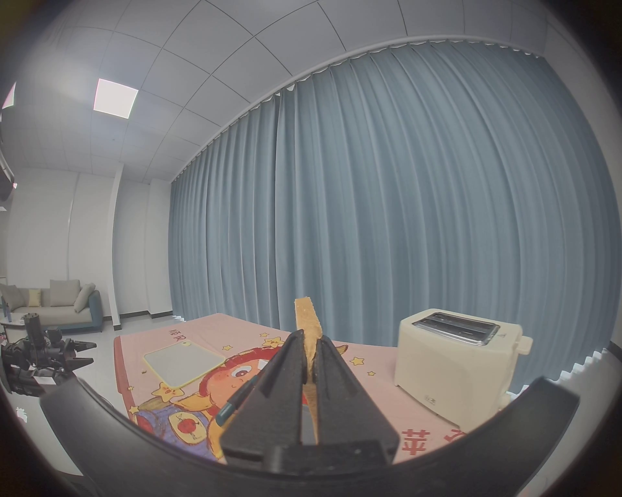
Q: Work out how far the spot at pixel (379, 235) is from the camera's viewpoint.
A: 93.8 cm
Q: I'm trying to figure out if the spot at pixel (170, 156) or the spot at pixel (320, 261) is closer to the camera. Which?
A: the spot at pixel (320, 261)
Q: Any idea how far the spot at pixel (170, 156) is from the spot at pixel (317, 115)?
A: 271.1 cm
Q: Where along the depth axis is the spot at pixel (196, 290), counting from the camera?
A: 207.0 cm
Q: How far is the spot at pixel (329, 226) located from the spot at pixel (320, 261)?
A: 25.3 cm
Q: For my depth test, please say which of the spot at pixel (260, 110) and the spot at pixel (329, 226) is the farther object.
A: the spot at pixel (260, 110)
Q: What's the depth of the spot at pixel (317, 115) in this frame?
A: 114.3 cm
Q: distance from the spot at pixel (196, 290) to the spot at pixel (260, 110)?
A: 244.5 cm
